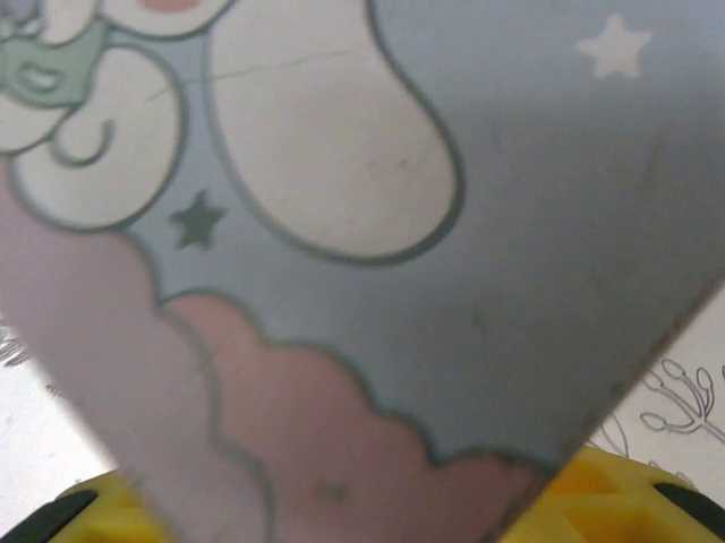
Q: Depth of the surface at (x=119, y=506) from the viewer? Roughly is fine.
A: 0.06 metres.
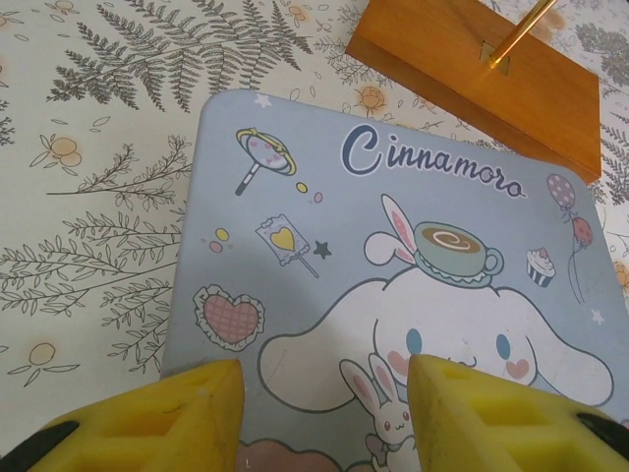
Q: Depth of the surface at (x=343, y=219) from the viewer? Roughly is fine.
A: 0.13 metres.
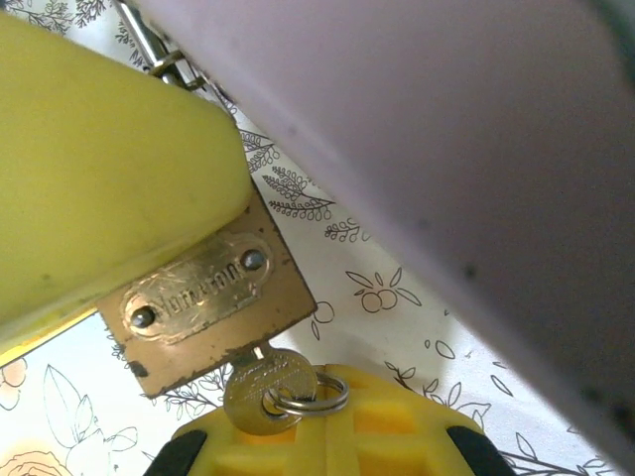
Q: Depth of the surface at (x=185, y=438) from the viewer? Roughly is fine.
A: 0.06 metres.
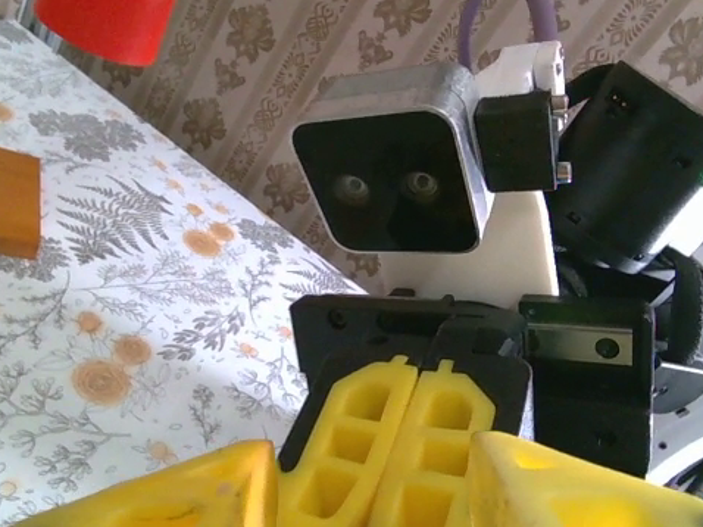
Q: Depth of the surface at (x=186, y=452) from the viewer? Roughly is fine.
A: 0.41 metres.
